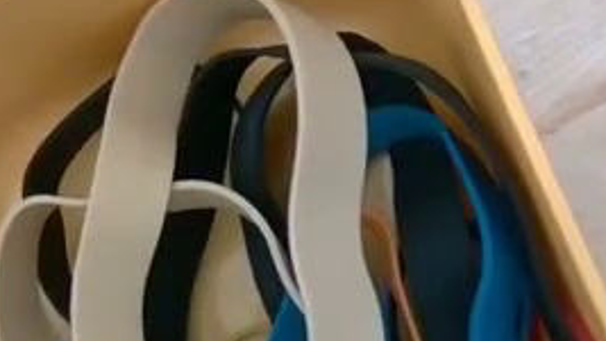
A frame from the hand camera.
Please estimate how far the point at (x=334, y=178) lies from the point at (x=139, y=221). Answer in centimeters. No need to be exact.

4 cm

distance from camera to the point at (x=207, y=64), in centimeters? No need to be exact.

17 cm

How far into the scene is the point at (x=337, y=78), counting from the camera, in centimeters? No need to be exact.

14 cm

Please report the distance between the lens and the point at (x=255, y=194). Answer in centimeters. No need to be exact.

16 cm

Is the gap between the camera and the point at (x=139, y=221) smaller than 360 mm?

Yes

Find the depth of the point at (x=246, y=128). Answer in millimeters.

168 mm

